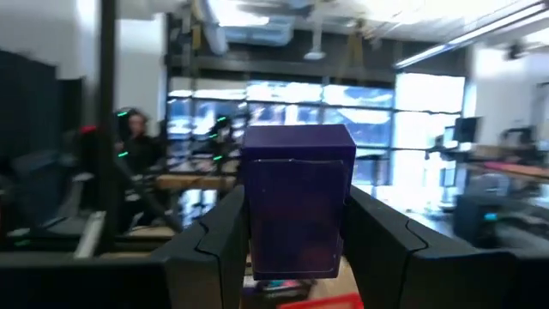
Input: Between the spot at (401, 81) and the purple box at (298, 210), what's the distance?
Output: Around 4.91 metres, point to point.
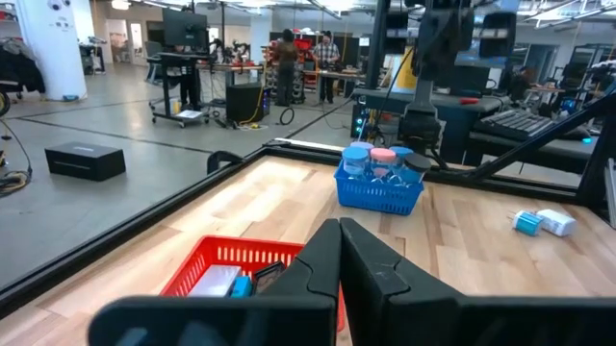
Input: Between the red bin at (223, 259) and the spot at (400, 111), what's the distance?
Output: Around 0.86 metres, point to point.
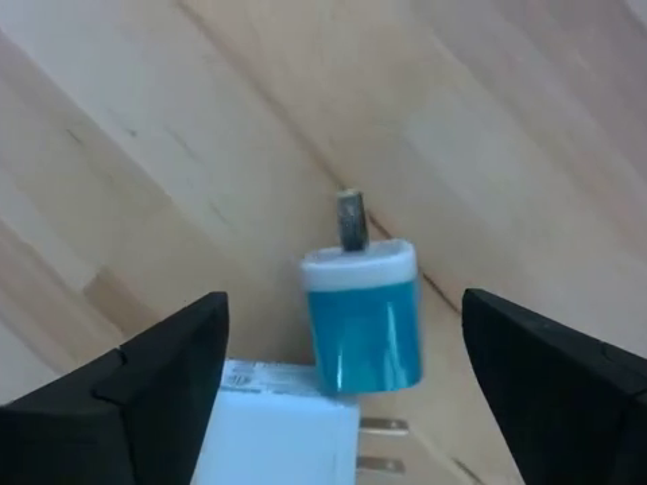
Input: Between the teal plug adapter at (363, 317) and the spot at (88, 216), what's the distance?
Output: Around 0.09 metres, point to point.
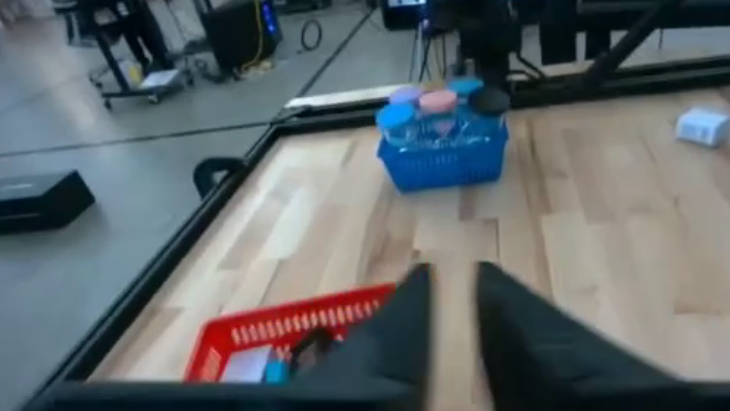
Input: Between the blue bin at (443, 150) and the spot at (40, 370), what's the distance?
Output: Around 1.80 metres, point to point.
